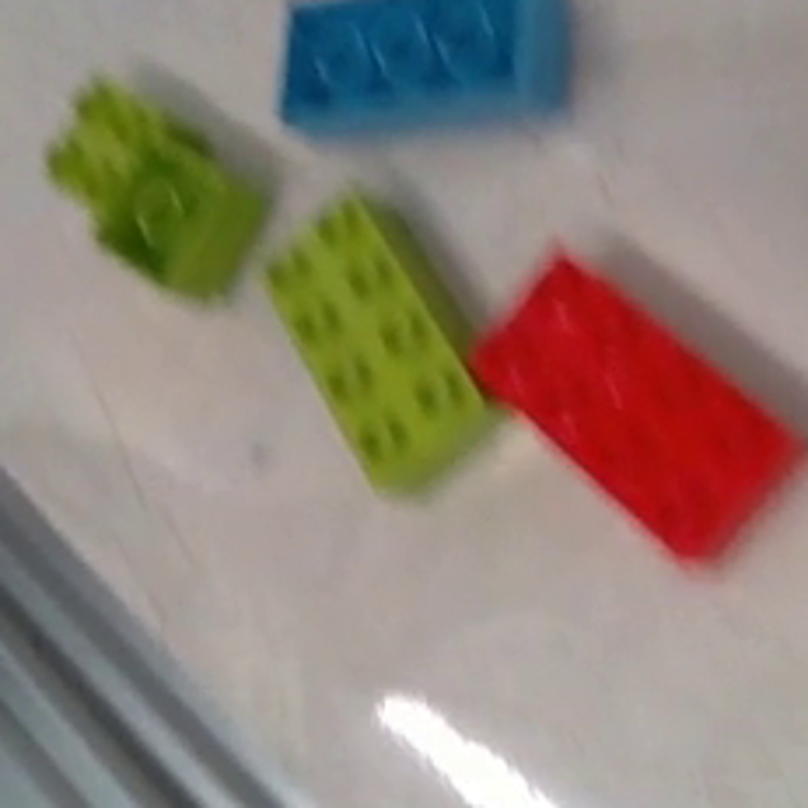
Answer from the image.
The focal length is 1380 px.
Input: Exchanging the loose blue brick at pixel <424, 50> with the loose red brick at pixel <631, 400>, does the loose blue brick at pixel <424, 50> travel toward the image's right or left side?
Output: right
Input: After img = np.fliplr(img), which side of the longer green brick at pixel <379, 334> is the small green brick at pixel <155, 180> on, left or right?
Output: right
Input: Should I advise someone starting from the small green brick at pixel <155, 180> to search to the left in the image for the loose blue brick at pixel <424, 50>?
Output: no
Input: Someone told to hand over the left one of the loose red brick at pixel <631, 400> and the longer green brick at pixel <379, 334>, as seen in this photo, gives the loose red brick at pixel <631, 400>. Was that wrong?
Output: yes
